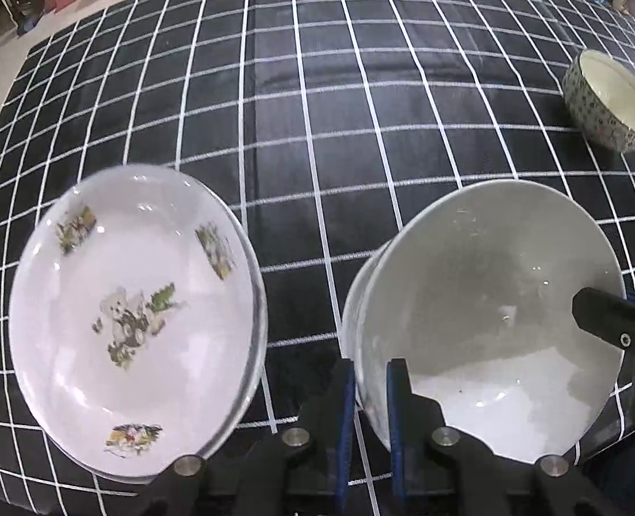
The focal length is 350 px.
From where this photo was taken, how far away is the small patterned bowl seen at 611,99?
About 0.247 meters from the camera.
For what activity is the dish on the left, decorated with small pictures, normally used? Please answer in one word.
Eating
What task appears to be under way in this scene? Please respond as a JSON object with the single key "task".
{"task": "handling or stacking dishes"}
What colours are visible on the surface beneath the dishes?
Black with white lines
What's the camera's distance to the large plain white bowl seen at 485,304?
The depth is 0.156 meters.
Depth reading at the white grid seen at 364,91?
0.273 meters or so.
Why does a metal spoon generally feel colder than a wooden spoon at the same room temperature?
Metal conducts heat away from the hand more quickly than wood does.
